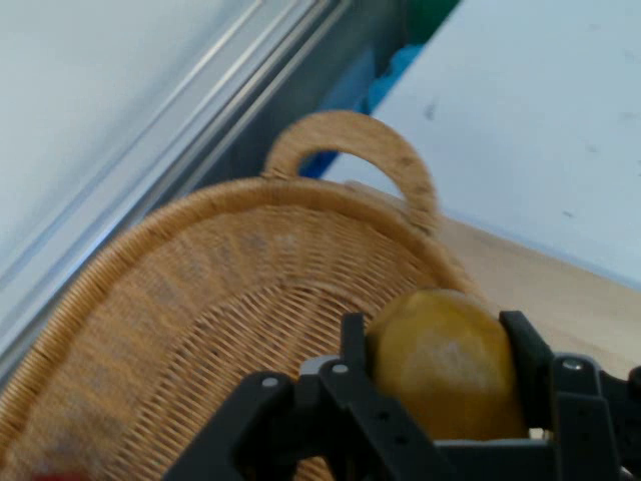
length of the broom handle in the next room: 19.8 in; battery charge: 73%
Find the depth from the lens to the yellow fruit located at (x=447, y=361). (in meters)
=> Roughly 0.151 m from the viewpoint.
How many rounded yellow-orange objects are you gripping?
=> Just one
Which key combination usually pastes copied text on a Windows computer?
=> Ctrl+V
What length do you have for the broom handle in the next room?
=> The broom handle in the next room is 19.8 in long.
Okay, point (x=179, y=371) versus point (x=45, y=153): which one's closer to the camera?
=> Point (x=179, y=371), by the look of it.
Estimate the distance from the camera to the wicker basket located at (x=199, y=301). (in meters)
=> About 0.419 m from the camera.
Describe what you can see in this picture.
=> My black gripper is holding a rounded yellow-orange object over a woven basket with a looped handle, with pale flat surfaces around it.
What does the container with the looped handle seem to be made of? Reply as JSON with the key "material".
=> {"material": "wicker"}
